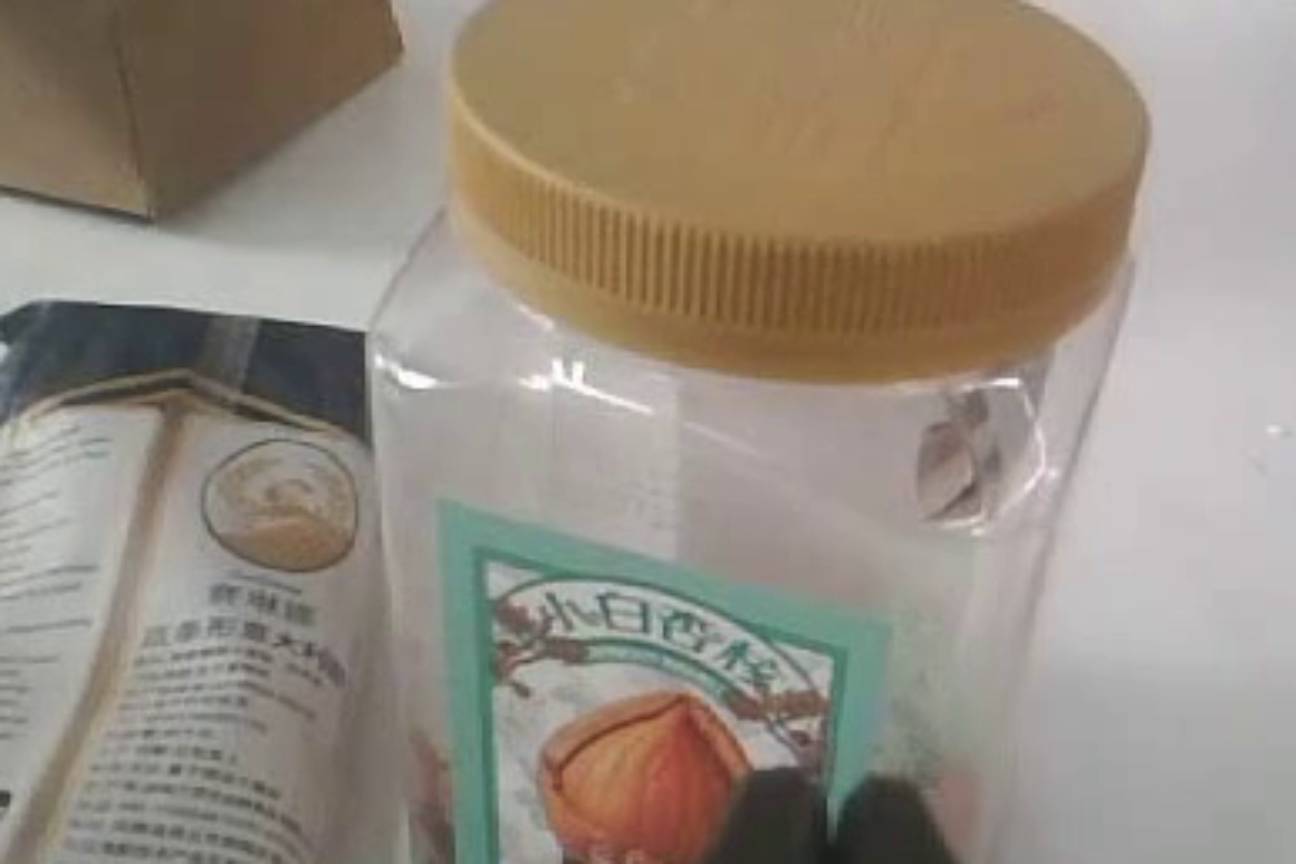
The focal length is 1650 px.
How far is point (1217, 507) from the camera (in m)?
0.418
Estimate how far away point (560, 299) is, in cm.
18.1
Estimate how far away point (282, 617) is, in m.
0.314
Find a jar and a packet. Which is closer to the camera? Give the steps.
Jar: at (738, 353), depth: about 17.7 cm
Packet: at (45, 862), depth: about 25.9 cm
Depths: 17.7 < 25.9
Answer: jar
